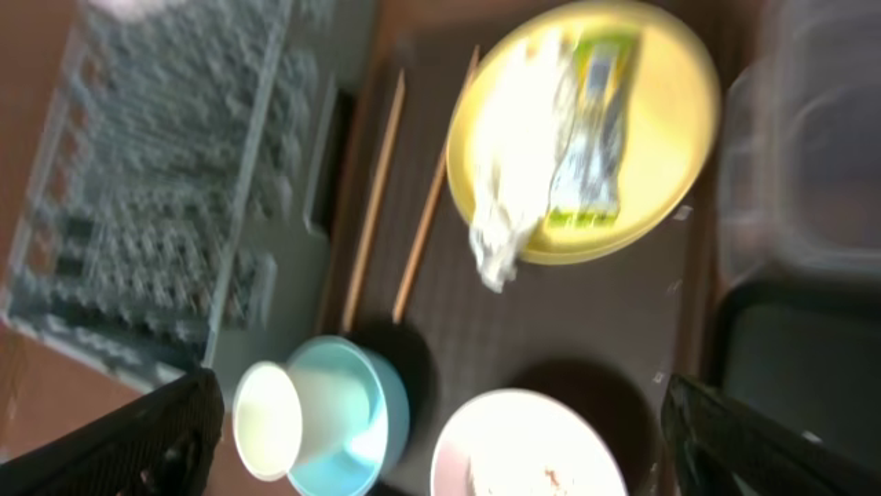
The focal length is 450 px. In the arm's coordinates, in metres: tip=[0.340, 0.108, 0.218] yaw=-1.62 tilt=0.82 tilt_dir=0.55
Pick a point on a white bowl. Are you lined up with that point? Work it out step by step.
White bowl: at (518, 447)
Where the gripper would land if it went straight down: (623, 369)
Gap right in the picture ≈ -0.066 m
Gap up in the picture ≈ -0.050 m
Picture right, in the arm's axes = (cos(yaw), sin(yaw)) = (cos(-1.62), sin(-1.62)) = (-0.049, -0.999)
Picture up, in the arm's axes = (-sin(yaw), cos(yaw)) = (0.999, -0.049)
Move = gap right × picture right + gap up × picture up = -0.066 × (-0.049, -0.999) + (-0.050) × (0.999, -0.049) = (-0.047, 0.068) m
Target = tip + move = (0.340, 0.108) + (-0.047, 0.068) = (0.293, 0.176) m
Distance to move = √((-0.047)² + 0.068²) = 0.083 m
Lined up (within 0.02 m)? 0.083 ≥ 0.02, so no
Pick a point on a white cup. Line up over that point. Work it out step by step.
White cup: at (300, 407)
Where the gripper would land if it went straight down: (623, 369)
Gap right in the picture ≈ -0.191 m
Gap up in the picture ≈ -0.027 m
Picture right, in the arm's axes = (cos(yaw), sin(yaw)) = (cos(-1.62), sin(-1.62)) = (-0.049, -0.999)
Picture up, in the arm's axes = (-sin(yaw), cos(yaw)) = (0.999, -0.049)
Move = gap right × picture right + gap up × picture up = -0.191 × (-0.049, -0.999) + (-0.027) × (0.999, -0.049) = (-0.018, 0.192) m
Target = tip + move = (0.340, 0.108) + (-0.018, 0.192) = (0.322, 0.300) m
Distance to move = √((-0.018)² + 0.192²) = 0.193 m
Lined up already (within 0.02 m)? 0.193 ≥ 0.02, so no
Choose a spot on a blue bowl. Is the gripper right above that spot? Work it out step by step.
Blue bowl: at (340, 474)
Where the gripper would land if it went straight down: (623, 369)
Gap right in the picture ≈ -0.216 m
Gap up in the picture ≈ -0.088 m
Picture right, in the arm's axes = (cos(yaw), sin(yaw)) = (cos(-1.62), sin(-1.62)) = (-0.049, -0.999)
Picture up, in the arm's axes = (-sin(yaw), cos(yaw)) = (0.999, -0.049)
Move = gap right × picture right + gap up × picture up = -0.216 × (-0.049, -0.999) + (-0.088) × (0.999, -0.049) = (-0.077, 0.220) m
Target = tip + move = (0.340, 0.108) + (-0.077, 0.220) = (0.263, 0.328) m
Distance to move = √((-0.077)² + 0.220²) = 0.233 m
Lined up (within 0.02 m)? 0.233 ≥ 0.02, so no
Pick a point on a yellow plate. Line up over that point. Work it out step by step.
Yellow plate: at (675, 94)
Where the gripper would land if it went straight down: (623, 369)
Gap right in the picture ≈ 0.048 m
Gap up in the picture ≈ 0.171 m
Picture right, in the arm's axes = (cos(yaw), sin(yaw)) = (cos(-1.62), sin(-1.62)) = (-0.049, -0.999)
Picture up, in the arm's axes = (-sin(yaw), cos(yaw)) = (0.999, -0.049)
Move = gap right × picture right + gap up × picture up = 0.048 × (-0.049, -0.999) + 0.171 × (0.999, -0.049) = (0.168, -0.056) m
Target = tip + move = (0.340, 0.108) + (0.168, -0.056) = (0.508, 0.052) m
Distance to move = √(0.168² + (-0.056)²) = 0.177 m
Lined up already (within 0.02 m)? 0.177 ≥ 0.02, so no
